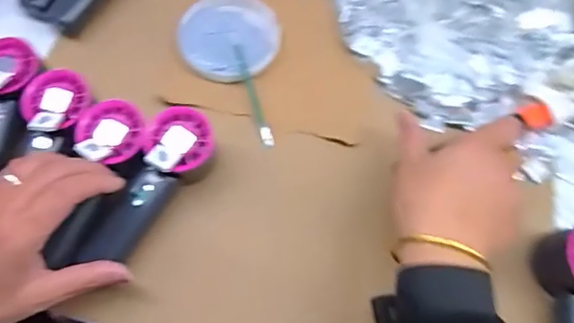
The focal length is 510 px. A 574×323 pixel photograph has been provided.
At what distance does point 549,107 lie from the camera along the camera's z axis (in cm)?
49.0

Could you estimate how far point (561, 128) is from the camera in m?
0.507

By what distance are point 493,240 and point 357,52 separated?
232 millimetres

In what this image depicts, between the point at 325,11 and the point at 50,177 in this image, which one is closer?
the point at 50,177

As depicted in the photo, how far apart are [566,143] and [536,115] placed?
49 millimetres

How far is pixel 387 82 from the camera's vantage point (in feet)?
1.672

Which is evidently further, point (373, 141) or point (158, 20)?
point (158, 20)

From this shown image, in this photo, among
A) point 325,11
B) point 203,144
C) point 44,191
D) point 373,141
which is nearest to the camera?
point 44,191

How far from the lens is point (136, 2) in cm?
56.2

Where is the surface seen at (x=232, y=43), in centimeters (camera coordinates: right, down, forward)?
(-5.5, -11.8, 49.9)

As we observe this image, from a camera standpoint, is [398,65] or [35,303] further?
[398,65]

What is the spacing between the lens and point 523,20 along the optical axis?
0.530 metres

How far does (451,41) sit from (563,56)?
11.1 cm

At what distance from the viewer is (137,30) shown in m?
0.571

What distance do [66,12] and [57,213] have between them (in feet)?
0.828

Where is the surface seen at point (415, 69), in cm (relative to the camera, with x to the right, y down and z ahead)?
(12.5, -9.2, 50.3)

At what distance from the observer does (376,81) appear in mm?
516

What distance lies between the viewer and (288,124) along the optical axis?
1.646 ft

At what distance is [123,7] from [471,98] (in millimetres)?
386

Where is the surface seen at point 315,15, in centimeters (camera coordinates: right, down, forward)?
(3.0, -16.0, 54.9)

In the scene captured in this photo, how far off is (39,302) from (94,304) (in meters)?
0.062

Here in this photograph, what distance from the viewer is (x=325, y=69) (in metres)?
0.526

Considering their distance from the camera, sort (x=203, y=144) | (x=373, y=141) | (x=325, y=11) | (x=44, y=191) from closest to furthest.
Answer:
1. (x=44, y=191)
2. (x=203, y=144)
3. (x=373, y=141)
4. (x=325, y=11)
